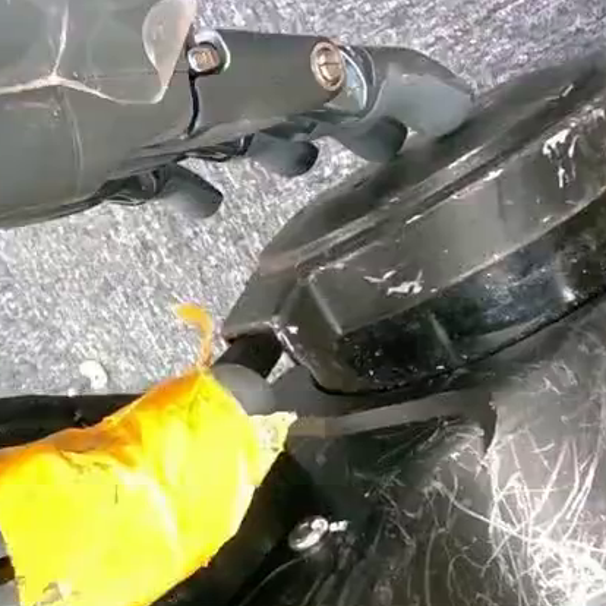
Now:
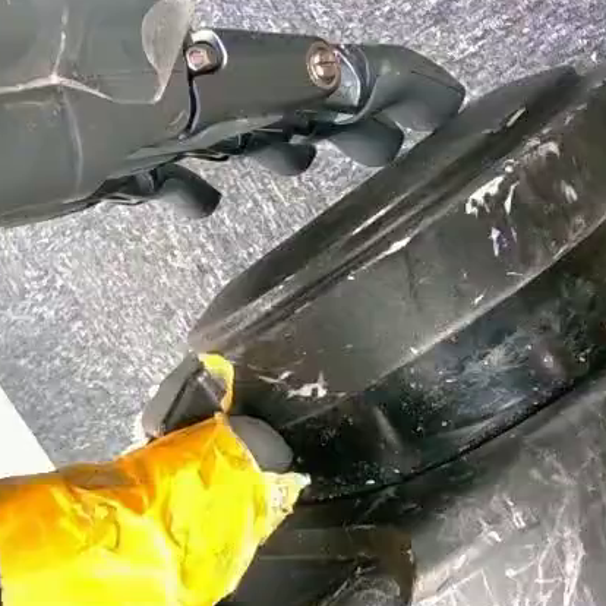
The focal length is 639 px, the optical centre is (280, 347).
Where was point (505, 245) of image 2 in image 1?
[567, 180]
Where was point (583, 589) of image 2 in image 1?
out of view
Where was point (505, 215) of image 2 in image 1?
[569, 159]
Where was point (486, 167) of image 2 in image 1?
[553, 123]
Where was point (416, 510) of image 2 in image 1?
[492, 375]
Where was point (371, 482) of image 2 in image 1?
[440, 367]
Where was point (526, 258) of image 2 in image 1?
[580, 192]
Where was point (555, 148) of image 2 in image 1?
[602, 113]
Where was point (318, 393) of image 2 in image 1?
[414, 289]
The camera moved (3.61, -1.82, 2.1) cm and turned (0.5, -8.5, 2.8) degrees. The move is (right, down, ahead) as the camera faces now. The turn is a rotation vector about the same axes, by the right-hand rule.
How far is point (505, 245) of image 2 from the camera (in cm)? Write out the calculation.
Match in image 1: (567, 180)
Lens distortion: small
Corrected for the turn = (567, 180) rotated by (-0.5, 8.5, -2.8) degrees = (680, 155)
Parallax in x = 680 - 505 = 175 px
Pixels from centre = 680 - 280 = 400 px
Depth = (focal length × move right - pixels from centre × move ahead) / parallax = (639 × 3.61 - 400 × 2.1) / 175 = (2306.79 - 840) / 175 = 1466.79 / 175 = 8.4 cm
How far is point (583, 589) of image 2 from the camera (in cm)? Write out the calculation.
Match in image 1: out of view, so can't triangulate
Estimated depth ≈ 8.1 cm
